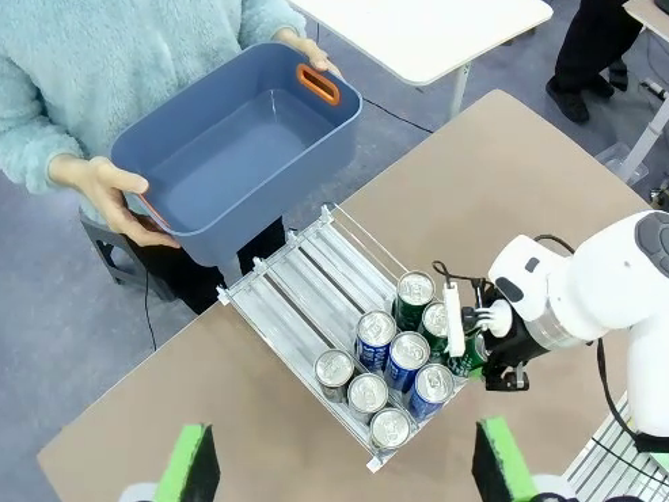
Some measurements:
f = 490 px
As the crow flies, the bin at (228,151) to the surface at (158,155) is 3.9 inches.
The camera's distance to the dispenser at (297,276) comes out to 32.0 inches.
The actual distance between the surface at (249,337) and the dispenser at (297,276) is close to 5.1 inches.
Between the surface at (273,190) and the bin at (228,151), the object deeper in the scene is the bin at (228,151).
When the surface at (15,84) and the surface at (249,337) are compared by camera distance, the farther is the surface at (249,337).
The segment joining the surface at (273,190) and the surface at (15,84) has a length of 15.2 inches.
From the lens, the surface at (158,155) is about 25.1 inches away.
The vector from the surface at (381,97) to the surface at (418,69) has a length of 48.3 inches.
